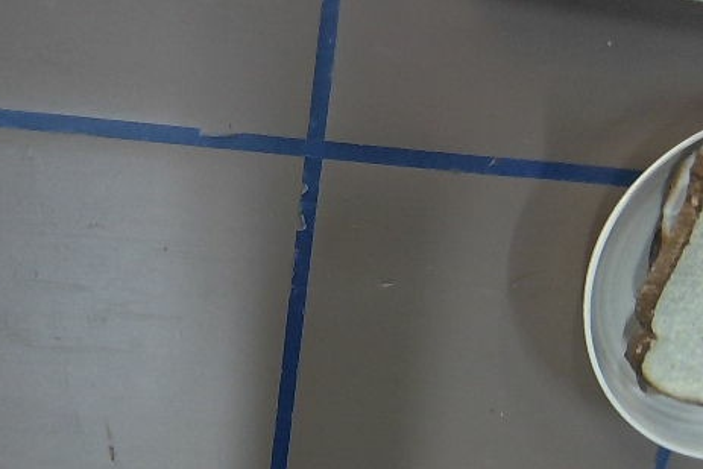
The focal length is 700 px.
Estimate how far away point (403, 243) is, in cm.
40.8
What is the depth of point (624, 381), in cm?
41.6
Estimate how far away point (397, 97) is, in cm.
38.9
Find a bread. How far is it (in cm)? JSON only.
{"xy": [690, 349], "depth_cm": 40.4}
